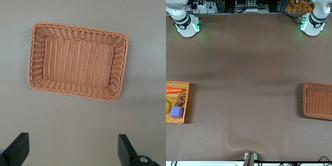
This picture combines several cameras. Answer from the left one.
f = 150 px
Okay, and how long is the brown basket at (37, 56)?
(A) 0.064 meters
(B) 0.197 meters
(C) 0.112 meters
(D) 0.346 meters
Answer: (D) 0.346 meters
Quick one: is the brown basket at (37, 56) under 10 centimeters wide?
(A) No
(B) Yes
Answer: (A) No
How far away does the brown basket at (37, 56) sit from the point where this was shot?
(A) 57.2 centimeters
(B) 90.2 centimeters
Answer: (A) 57.2 centimeters
